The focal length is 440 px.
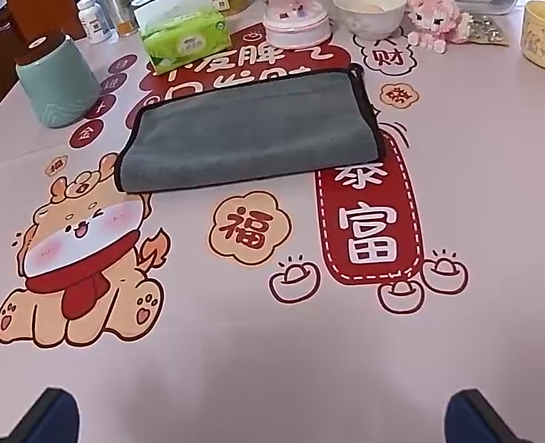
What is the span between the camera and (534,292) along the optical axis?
0.332 metres

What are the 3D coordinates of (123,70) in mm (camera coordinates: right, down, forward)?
(-263, -275, 715)

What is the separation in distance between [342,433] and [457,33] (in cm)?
57.8

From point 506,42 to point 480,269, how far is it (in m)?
0.452

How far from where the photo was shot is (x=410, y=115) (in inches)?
19.82

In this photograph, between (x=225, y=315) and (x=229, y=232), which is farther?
(x=229, y=232)

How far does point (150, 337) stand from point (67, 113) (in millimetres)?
424

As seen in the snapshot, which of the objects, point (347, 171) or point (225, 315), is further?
point (347, 171)

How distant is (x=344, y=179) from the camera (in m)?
0.450

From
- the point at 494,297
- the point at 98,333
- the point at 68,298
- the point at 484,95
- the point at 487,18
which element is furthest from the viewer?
the point at 487,18

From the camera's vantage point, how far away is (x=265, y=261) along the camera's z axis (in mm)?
401

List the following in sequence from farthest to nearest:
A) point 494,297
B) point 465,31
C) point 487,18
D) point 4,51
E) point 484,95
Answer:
point 4,51 > point 487,18 > point 465,31 > point 484,95 > point 494,297

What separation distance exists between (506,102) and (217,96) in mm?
387

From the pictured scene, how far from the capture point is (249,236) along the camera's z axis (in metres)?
0.423

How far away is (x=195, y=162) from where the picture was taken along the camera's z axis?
47.3cm

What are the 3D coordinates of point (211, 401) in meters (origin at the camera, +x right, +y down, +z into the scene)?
(-0.049, 0.143, 0.324)

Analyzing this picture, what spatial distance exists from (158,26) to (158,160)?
0.297 meters

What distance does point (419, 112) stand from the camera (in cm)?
50.4

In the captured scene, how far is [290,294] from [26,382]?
27.4cm

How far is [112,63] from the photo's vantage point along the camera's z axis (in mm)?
749

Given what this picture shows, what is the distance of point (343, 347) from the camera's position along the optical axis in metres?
0.336

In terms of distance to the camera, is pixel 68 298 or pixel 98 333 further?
pixel 68 298

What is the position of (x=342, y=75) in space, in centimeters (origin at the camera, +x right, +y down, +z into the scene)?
(9.3, -19.6, 55.5)
